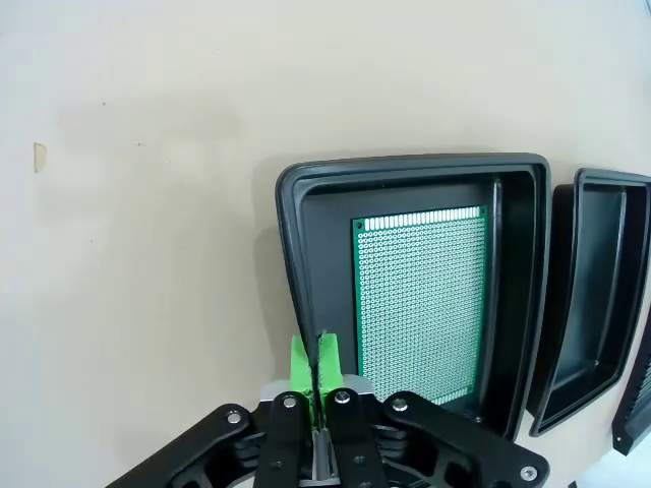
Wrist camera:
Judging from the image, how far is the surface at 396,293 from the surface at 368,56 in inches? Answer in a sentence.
The straight-line distance between the surface at 396,293 and the surface at 368,56 is 4.4 inches.
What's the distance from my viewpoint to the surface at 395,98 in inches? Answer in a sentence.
Seen from the camera, the surface at 395,98 lies at a depth of 6.3 inches.
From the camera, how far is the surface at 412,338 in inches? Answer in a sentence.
In camera coordinates, the surface at 412,338 has a depth of 7.1 inches.
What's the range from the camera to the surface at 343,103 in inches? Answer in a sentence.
Along the camera's viewing axis, the surface at 343,103 is 6.1 inches out.
